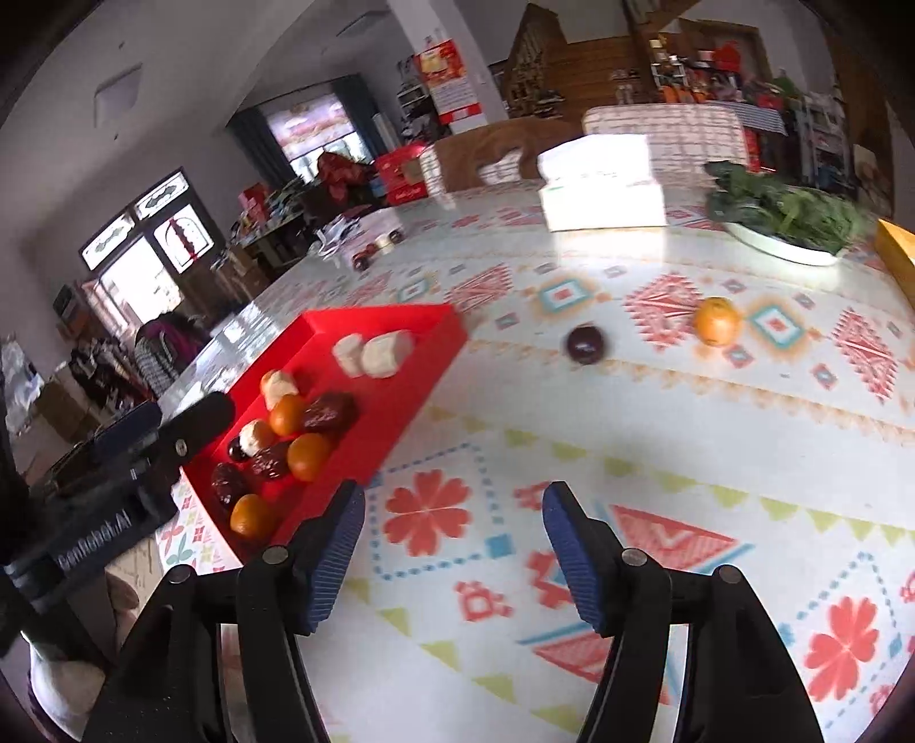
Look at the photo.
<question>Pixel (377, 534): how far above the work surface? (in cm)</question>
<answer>0.0 cm</answer>
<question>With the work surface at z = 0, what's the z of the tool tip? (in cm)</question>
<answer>5.2 cm</answer>
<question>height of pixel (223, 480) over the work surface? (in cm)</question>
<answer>2.8 cm</answer>
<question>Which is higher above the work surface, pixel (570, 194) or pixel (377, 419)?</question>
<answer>Pixel (570, 194)</answer>
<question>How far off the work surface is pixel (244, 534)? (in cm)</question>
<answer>2.6 cm</answer>
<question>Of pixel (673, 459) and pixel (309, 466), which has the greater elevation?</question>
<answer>Pixel (309, 466)</answer>
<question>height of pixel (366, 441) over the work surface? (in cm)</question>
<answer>2.3 cm</answer>
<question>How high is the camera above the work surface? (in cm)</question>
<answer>16.2 cm</answer>
